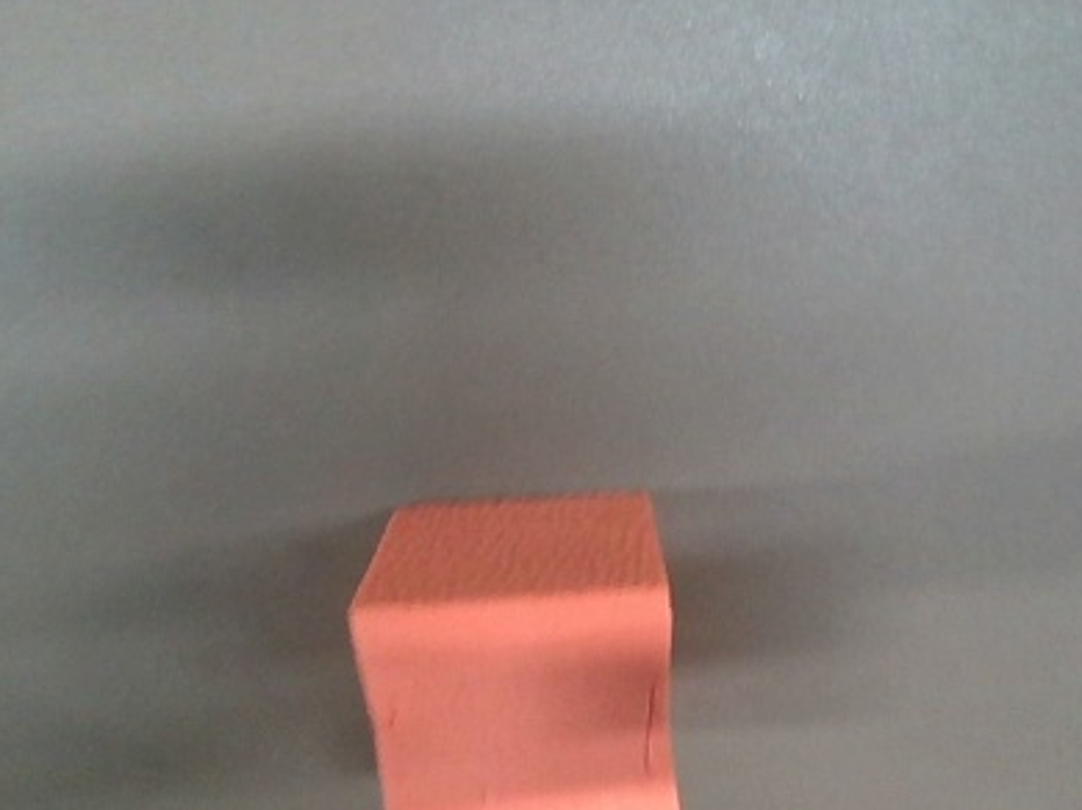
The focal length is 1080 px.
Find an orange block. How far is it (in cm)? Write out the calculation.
Pixel: (522, 694)
Endpoints: (367, 704), (669, 686)
Apparent size = √((669 − 367)² + (704 − 686)²) = 303 px
Physical size ≈ 5.8 cm
Distance from the camera = focal length × physical size / apparent size = 1080 × 5.8 / 303 = 20.7 cm
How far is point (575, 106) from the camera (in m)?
0.229
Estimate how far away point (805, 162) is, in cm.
23.4
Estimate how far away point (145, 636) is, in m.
0.259
